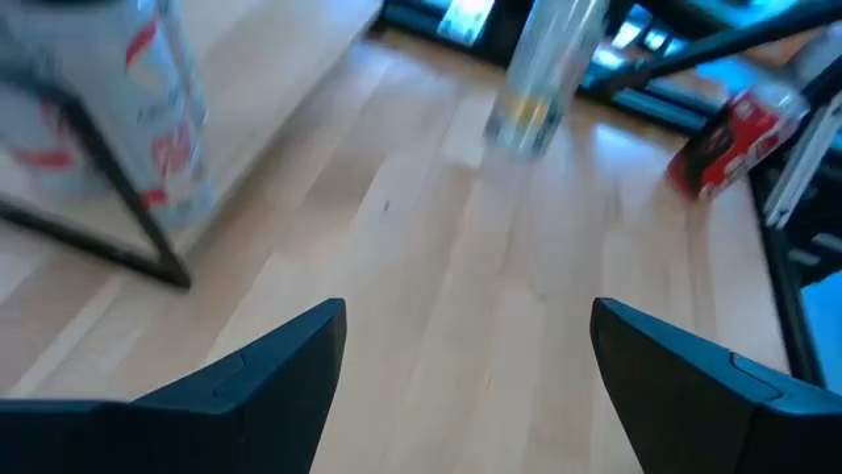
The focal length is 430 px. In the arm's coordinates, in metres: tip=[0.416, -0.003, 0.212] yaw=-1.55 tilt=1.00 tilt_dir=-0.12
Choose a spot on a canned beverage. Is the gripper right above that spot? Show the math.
Canned beverage: at (755, 123)
Going straight down, the gripper lands at: (372, 462)
Error right in the picture: about 0.330 m
Error up in the picture: about 0.281 m
Picture right, in the arm's axes = (cos(yaw), sin(yaw)) = (cos(-1.55), sin(-1.55)) = (0.021, -1.000)
Picture up, in the arm's axes = (-sin(yaw), cos(yaw)) = (1.000, 0.021)
Move = error right * picture right + error up * picture up = 0.330 * (0.021, -1.000) + 0.281 * (1.000, 0.021) = (0.288, -0.324) m
New position = tip + move = (0.416, -0.003) + (0.288, -0.324) = (0.704, -0.327) m
Length of the move = sqrt(0.288^2 + (-0.324)^2) = 0.433 m
Lined up (within 0.02 m)? 0.433 >= 0.02, so no
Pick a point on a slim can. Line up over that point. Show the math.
Slim can: at (562, 33)
Going straight down, the gripper lands at: (372, 462)
Error right in the picture: about 0.099 m
Error up in the picture: about 0.255 m
Picture right, in the arm's axes = (cos(yaw), sin(yaw)) = (cos(-1.55), sin(-1.55)) = (0.021, -1.000)
Picture up, in the arm's axes = (-sin(yaw), cos(yaw)) = (1.000, 0.021)
Move = error right * picture right + error up * picture up = 0.099 * (0.021, -1.000) + 0.255 * (1.000, 0.021) = (0.257, -0.094) m
New position = tip + move = (0.416, -0.003) + (0.257, -0.094) = (0.673, -0.097) m
Length of the move = sqrt(0.257^2 + (-0.094)^2) = 0.274 m
Lined up before the move (within 0.02 m)? 0.274 >= 0.02, so no
